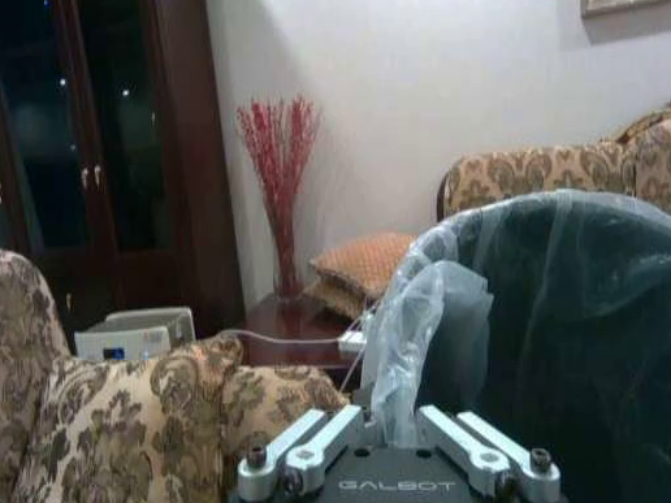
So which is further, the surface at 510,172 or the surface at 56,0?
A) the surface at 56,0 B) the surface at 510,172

A

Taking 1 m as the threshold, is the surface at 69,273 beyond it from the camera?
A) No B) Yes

B

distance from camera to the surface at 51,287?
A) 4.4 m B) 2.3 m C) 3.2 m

B

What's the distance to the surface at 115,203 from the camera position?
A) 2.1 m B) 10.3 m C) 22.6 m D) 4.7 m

A

